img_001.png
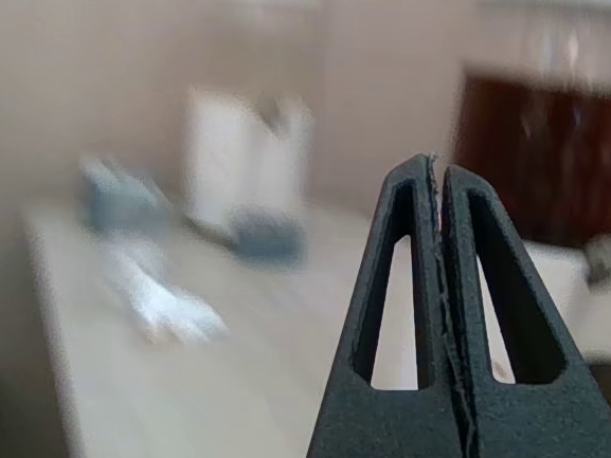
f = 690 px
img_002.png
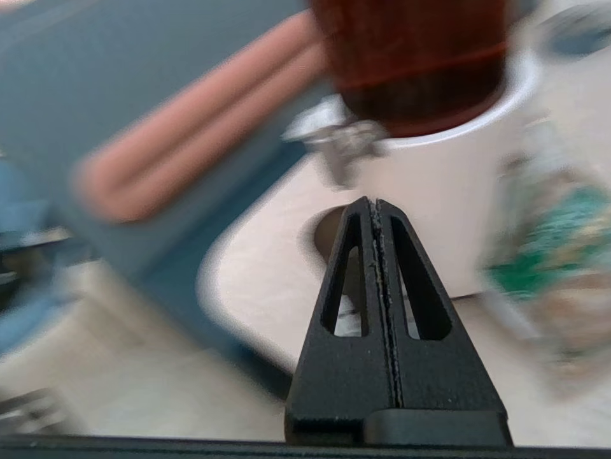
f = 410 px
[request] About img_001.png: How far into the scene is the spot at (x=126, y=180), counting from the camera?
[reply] 133.1 centimeters
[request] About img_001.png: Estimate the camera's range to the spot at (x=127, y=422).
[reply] 70.0 centimeters
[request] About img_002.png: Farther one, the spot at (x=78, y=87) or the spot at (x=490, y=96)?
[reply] the spot at (x=78, y=87)
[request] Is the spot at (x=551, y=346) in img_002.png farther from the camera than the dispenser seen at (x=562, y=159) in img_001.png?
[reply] no
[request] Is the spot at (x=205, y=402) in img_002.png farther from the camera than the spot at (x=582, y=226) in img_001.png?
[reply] yes
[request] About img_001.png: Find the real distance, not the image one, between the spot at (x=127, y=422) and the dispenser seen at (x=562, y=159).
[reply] 48.2 centimeters
